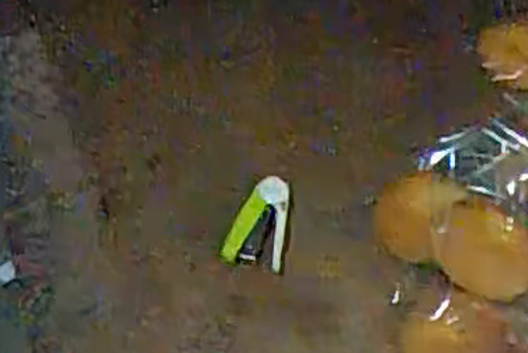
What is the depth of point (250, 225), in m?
0.780
